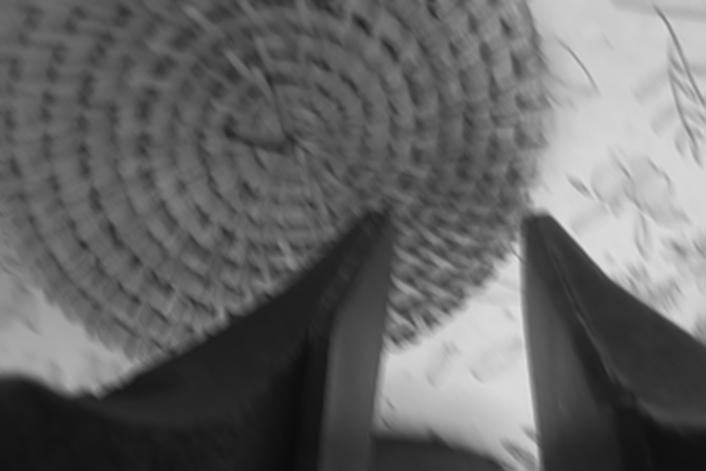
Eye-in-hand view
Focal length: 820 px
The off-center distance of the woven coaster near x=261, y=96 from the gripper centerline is 31 millimeters left.
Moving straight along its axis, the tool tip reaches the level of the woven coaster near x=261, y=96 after 10 millimeters.
